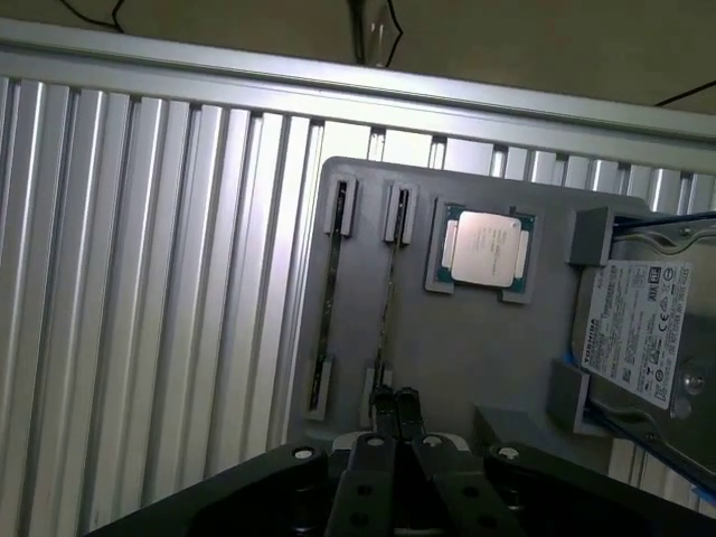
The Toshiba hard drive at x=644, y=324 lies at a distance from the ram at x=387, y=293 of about 135 mm.
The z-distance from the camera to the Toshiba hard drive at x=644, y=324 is 198 mm.
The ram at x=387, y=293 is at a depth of 273 mm.
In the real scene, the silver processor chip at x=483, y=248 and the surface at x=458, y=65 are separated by 1028 mm, point to point.
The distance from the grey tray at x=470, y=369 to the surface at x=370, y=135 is 162 mm.
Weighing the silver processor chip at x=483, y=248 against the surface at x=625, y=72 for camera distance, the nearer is the silver processor chip at x=483, y=248.
